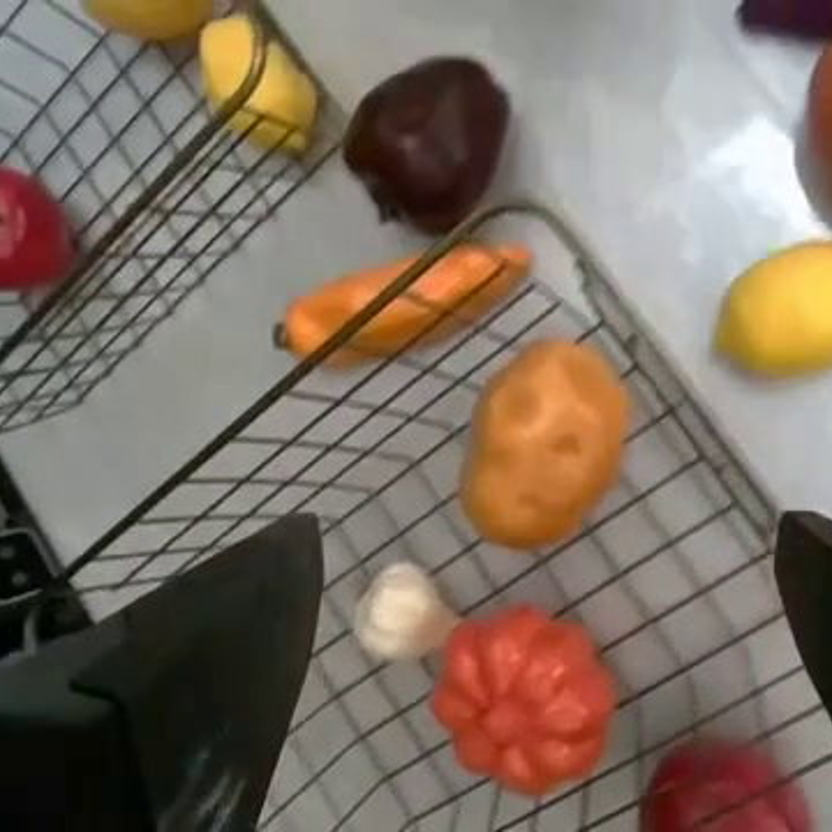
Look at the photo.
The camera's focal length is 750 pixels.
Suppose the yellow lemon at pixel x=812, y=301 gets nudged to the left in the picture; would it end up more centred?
yes
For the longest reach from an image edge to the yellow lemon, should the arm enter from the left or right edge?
left
